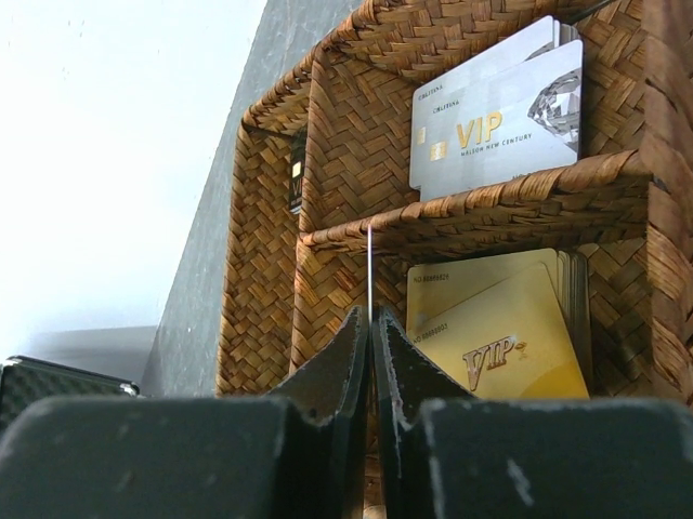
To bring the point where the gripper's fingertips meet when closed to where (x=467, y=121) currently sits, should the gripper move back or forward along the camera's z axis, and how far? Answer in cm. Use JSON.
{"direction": "forward", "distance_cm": 5.7}

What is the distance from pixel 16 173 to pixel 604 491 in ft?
2.375

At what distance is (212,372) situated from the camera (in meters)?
0.558

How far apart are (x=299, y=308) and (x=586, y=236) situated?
11.7 cm

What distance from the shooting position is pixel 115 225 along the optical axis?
0.700 m

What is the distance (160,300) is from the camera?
82.9cm

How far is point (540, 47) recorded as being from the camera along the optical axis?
0.176 m

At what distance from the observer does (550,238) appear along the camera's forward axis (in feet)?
0.552

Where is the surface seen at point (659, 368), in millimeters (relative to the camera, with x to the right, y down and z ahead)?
(55, 19, 78)

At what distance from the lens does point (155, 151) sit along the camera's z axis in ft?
2.101

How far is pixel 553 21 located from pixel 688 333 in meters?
0.142

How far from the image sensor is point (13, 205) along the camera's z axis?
0.630 meters

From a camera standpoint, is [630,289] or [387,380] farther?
[630,289]

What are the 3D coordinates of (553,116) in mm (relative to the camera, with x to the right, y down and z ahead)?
(77, -53, 168)

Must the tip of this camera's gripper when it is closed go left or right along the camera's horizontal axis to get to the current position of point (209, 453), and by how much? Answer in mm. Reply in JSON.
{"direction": "left", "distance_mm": 17}

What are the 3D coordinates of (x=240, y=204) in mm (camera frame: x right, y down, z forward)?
(-67, -35, 304)

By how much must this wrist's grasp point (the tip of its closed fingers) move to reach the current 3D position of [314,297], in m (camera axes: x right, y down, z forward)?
(-0.022, -0.001, 0.058)

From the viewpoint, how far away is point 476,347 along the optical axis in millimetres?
187

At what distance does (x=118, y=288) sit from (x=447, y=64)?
71.2 centimetres

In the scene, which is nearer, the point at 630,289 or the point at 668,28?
the point at 668,28

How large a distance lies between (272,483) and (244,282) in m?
0.278

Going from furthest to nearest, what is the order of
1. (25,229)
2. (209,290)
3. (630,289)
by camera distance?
(25,229), (209,290), (630,289)

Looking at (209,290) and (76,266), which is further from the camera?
(76,266)

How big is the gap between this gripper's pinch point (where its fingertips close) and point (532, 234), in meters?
0.065

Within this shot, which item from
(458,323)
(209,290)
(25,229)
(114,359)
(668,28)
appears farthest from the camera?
(114,359)

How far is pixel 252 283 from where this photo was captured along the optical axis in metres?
0.304

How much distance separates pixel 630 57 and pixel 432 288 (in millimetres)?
119
